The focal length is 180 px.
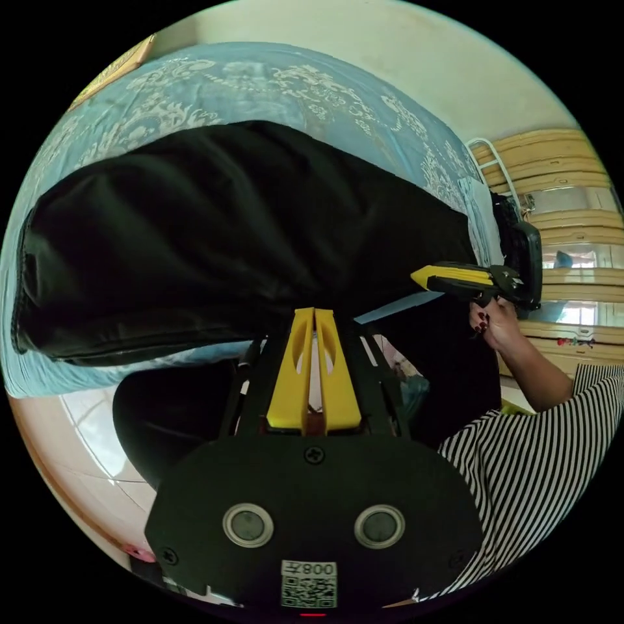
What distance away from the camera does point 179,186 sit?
135mm

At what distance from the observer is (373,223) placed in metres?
0.24

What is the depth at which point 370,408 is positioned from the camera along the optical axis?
65mm

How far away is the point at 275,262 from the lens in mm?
191

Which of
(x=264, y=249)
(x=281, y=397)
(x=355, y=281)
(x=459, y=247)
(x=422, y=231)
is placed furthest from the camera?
(x=459, y=247)

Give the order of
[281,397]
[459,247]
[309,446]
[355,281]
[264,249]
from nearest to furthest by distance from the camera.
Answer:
[309,446], [281,397], [264,249], [355,281], [459,247]

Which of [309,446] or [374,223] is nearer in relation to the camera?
[309,446]

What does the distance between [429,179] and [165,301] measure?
0.64 meters

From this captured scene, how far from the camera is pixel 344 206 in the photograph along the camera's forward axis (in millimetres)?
226

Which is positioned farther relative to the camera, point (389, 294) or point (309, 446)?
point (389, 294)

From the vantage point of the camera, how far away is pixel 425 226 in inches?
12.31

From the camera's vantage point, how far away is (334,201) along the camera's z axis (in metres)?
0.22

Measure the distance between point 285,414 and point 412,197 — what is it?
41.0 centimetres

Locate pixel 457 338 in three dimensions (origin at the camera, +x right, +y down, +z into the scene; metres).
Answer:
(0.330, 0.046, 0.346)

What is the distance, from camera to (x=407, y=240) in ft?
0.92

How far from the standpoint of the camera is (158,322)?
0.428 ft

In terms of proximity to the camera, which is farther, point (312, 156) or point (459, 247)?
point (459, 247)

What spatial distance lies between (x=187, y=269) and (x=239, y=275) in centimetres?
5.3

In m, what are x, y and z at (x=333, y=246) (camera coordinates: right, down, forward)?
(0.023, -0.091, 0.220)

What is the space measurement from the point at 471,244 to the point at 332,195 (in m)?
0.58

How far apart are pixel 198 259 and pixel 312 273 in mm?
125

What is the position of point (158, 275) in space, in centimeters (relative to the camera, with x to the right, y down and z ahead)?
(-14.9, -4.1, 13.3)

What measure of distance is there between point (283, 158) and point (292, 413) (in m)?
0.29
